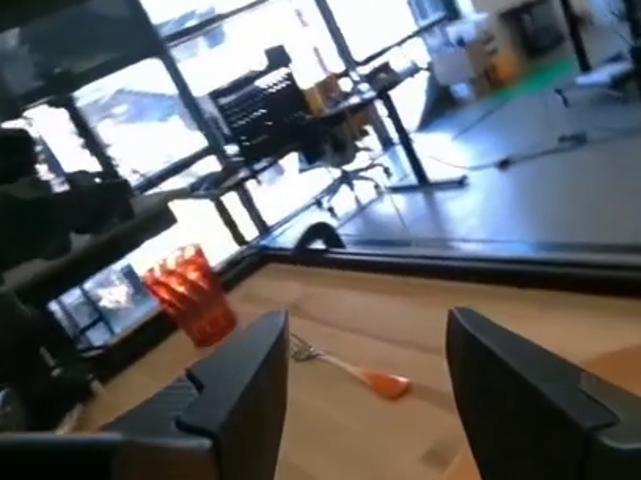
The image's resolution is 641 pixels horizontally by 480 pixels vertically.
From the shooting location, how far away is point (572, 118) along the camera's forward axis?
139.87 inches

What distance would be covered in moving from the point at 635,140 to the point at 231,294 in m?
2.809

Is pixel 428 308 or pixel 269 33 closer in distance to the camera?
pixel 428 308

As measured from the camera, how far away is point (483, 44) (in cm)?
473.1

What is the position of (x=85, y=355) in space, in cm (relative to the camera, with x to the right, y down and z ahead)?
(-34.2, 16.8, 74.6)

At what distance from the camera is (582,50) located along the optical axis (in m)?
3.987

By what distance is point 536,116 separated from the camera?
155.74 inches

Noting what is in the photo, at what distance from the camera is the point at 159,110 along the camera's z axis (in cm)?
360.5

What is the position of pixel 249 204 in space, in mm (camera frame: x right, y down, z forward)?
(-505, -250, 3641)

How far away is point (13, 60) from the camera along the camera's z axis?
10.484ft

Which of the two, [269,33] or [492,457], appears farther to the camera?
[269,33]

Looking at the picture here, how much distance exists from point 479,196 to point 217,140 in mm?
1939

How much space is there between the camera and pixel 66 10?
10.959 ft

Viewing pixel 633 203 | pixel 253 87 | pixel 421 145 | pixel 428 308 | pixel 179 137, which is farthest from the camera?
pixel 421 145

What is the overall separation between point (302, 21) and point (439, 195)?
1894 mm

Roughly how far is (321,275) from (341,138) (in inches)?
110.54

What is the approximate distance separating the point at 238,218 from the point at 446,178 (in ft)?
4.942

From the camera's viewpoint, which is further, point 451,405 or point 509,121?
point 509,121

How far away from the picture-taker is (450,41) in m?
4.688

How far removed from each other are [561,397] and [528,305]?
15.10 inches

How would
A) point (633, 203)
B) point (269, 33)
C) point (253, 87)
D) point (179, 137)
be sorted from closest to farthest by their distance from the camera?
1. point (633, 203)
2. point (253, 87)
3. point (179, 137)
4. point (269, 33)

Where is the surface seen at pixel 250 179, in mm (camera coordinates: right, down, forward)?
(-359, -311, 2647)

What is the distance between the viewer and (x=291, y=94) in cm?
269.1
